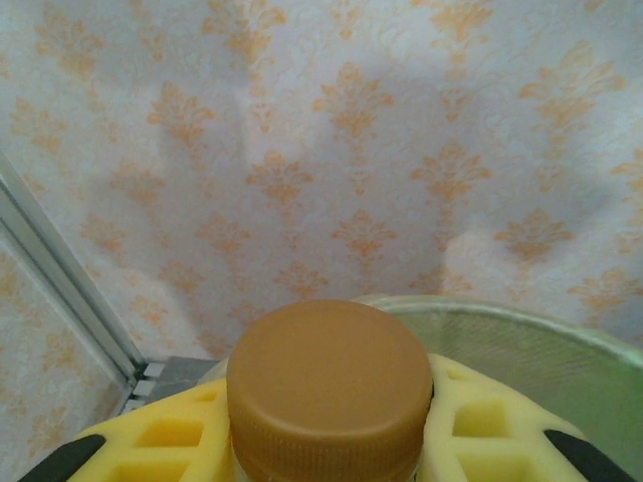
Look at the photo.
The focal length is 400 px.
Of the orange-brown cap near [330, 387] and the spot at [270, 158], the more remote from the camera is the spot at [270, 158].
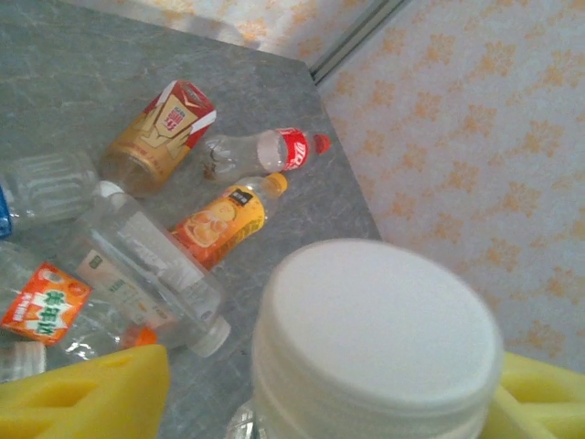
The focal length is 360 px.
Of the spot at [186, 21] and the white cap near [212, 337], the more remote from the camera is the spot at [186, 21].
